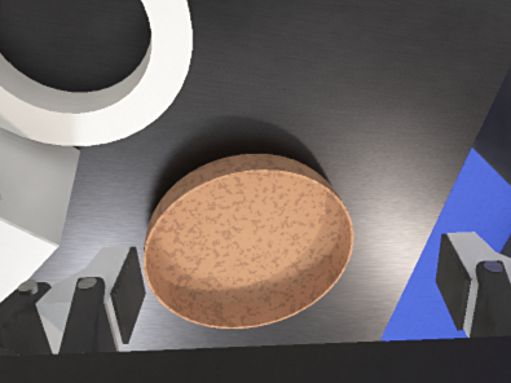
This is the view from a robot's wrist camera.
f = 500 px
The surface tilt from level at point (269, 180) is 0 degrees.
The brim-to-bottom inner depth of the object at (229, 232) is 2 cm.
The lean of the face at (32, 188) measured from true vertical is 0 degrees.
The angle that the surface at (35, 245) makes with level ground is 1 degree.
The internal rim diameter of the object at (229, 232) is 13 cm.
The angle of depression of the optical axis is 53 degrees.
